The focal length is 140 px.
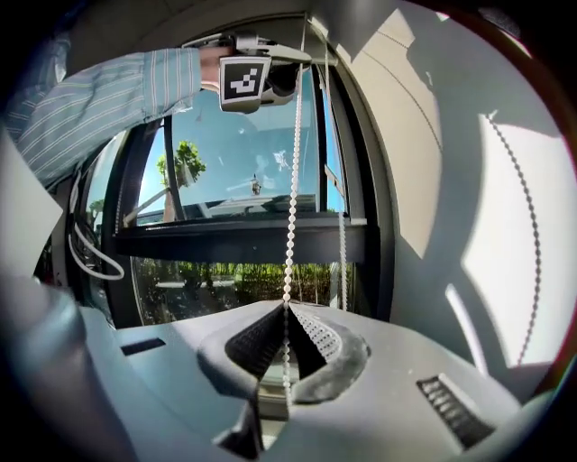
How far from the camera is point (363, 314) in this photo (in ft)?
0.822

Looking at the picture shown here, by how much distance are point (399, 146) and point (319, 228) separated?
8.00 inches

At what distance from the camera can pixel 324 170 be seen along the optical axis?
534 millimetres

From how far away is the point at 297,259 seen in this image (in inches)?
10.18

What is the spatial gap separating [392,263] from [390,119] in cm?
25.5

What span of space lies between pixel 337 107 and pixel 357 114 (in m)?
0.066

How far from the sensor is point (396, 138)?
0.167 metres

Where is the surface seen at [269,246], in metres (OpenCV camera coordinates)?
(-0.039, 0.031, 0.265)

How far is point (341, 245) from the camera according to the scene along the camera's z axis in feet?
0.829

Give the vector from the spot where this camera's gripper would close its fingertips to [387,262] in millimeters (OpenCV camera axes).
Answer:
(177, 0, 96)

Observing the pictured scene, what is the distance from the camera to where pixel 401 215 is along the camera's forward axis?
18.6 cm

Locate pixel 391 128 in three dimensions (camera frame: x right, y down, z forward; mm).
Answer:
(180, -180, 170)

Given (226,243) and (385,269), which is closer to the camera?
(385,269)

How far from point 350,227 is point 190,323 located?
0.878ft

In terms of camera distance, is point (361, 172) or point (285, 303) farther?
point (361, 172)

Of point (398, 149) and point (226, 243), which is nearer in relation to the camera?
point (398, 149)

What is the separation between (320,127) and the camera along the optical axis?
0.481m

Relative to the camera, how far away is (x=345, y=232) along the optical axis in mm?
253

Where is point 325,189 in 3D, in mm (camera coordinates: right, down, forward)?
(161, -178, 563)

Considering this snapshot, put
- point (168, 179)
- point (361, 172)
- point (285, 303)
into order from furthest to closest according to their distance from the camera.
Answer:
1. point (168, 179)
2. point (361, 172)
3. point (285, 303)

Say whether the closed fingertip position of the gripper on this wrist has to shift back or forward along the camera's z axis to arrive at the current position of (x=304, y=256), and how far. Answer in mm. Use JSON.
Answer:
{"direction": "forward", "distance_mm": 151}

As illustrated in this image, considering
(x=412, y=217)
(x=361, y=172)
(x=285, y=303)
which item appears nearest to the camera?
(x=285, y=303)

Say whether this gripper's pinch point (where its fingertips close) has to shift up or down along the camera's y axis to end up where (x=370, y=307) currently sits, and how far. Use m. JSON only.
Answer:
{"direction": "down", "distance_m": 0.096}

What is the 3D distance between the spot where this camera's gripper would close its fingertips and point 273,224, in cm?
16.5

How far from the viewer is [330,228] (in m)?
0.255

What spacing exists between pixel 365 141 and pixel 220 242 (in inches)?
14.41
